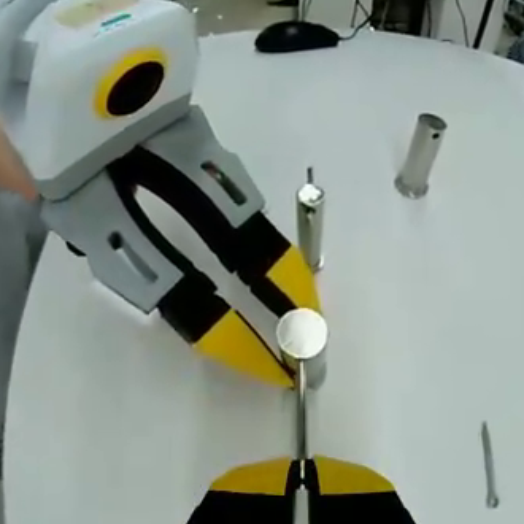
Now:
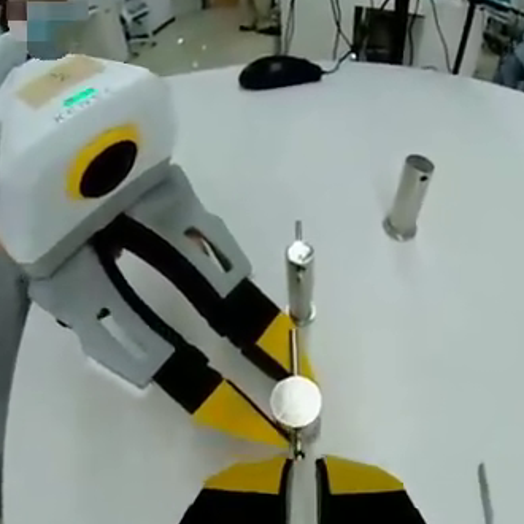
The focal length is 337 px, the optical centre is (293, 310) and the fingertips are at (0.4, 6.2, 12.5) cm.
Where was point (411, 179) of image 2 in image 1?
[423, 137]
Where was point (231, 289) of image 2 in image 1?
[243, 221]
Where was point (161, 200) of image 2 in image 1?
[178, 135]
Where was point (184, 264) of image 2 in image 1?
[199, 194]
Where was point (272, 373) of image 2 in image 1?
[279, 308]
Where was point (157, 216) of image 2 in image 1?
[175, 149]
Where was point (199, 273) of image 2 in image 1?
[213, 204]
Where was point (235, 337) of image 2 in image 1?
[245, 271]
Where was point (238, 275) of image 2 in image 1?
[252, 208]
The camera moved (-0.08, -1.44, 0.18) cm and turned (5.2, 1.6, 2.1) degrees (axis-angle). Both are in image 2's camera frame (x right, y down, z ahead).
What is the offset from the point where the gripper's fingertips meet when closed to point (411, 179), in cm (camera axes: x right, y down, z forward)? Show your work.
Match in image 1: (423, 137)
Lens distortion: too large to triangulate
Depth: about 19.4 cm
Right of the camera: about 7.5 cm
Down from the camera: about -8.3 cm
Offset = (right, down, depth) - fingertips = (7.5, -8.3, 19.4) - (0.4, 6.2, 12.5) = (7.1, -14.5, 6.9) cm
Between the fingers? no
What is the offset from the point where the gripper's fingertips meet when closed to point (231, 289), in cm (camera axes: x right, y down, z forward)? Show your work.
Match in image 1: (243, 221)
Lens distortion: too large to triangulate
Depth: about 14.2 cm
Right of the camera = (x - centre x) * depth / focal length = (231 - 293) * 14.2 / 337 = -2.6 cm
Down from the camera = (y - centre y) * depth / focal length = (289 - 310) * 14.2 / 337 = -0.9 cm
Offset = (right, down, depth) - fingertips = (-2.6, -0.9, 14.2) - (0.4, 6.2, 12.5) = (-3.0, -7.1, 1.7) cm
Between the fingers? no
